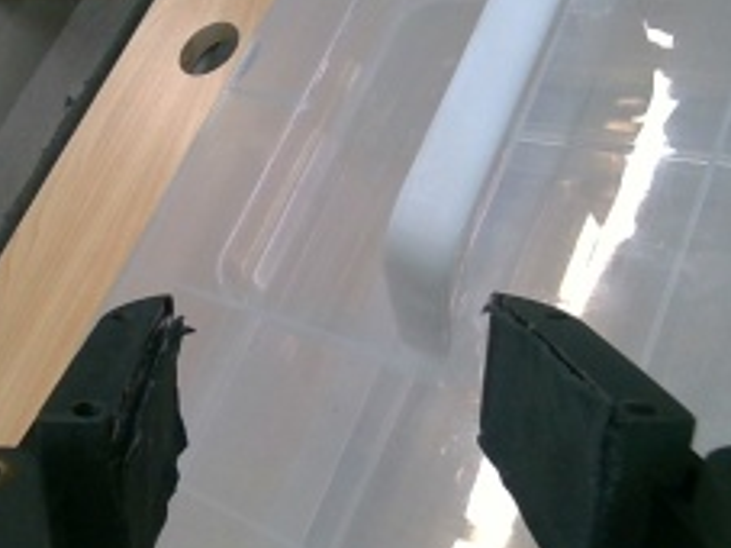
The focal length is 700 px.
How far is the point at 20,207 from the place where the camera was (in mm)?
1419

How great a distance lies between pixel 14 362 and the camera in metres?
0.427

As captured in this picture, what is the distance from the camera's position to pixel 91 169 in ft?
1.604

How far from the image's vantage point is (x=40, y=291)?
1.472ft

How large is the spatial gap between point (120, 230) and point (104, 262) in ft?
0.081

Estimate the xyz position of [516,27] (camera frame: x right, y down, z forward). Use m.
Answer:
(0.026, -0.043, 0.128)

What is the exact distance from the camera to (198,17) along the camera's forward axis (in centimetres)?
52.8

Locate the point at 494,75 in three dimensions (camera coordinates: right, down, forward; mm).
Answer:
(21, -33, 124)

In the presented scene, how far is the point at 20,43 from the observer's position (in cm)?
170.8

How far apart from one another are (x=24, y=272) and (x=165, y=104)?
0.157 meters

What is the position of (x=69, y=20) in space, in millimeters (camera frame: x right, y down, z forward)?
(-736, -631, 1677)

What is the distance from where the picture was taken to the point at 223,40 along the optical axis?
507 millimetres

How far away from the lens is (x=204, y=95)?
0.487 metres

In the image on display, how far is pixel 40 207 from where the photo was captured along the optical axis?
1.602ft

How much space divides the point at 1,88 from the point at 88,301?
1.494m
